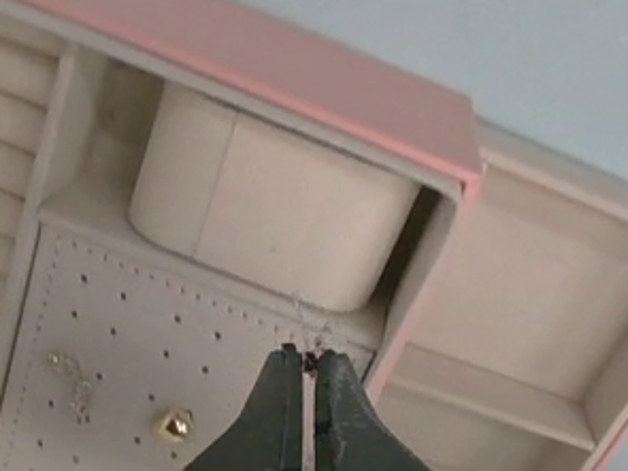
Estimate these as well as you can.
[INFO] the surface at <552, 365> distance from the perforated earring panel at <111, 333>: 16 cm
[INFO] the cream cushion at <267, 199> distance from the box at <164, 13>: 6 cm
[INFO] the surface at <60, 69> distance from the gold stud at <177, 425>: 11 cm
[INFO] the surface at <605, 1> distance from the surface at <22, 197>: 18 cm
